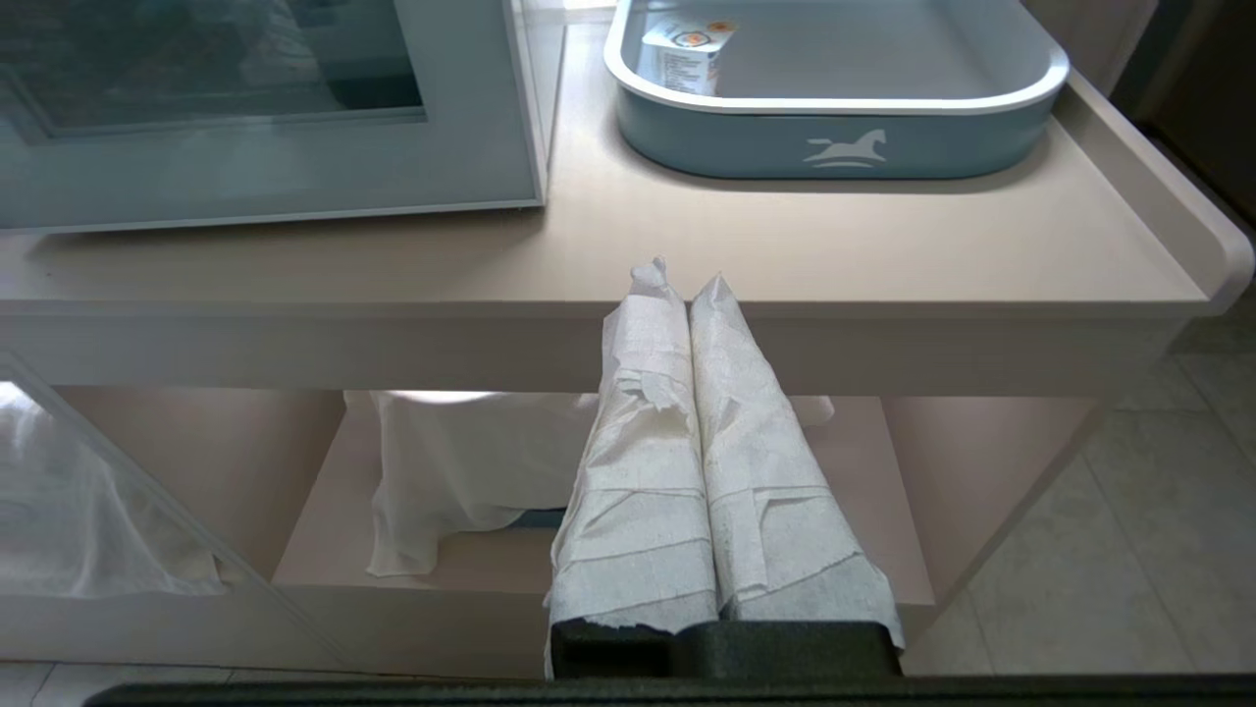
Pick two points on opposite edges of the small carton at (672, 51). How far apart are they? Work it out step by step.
Real size ≈ 6.1 cm
Endpoints: (642, 46), (716, 59)
Apparent size = √((716 − 642)² + (59 − 46)²) = 75 px
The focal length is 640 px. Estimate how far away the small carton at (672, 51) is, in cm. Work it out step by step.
Depth = focal length × real size / apparent size = 640 × 6.1 / 75 = 52.1 cm
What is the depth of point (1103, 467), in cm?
129.4
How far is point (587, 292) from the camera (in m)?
0.399
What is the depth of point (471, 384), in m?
0.464
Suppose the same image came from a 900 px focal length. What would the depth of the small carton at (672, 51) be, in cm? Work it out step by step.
Depth = focal length × real size / apparent size = 900 × 6.1 / 75 = 73.2 cm
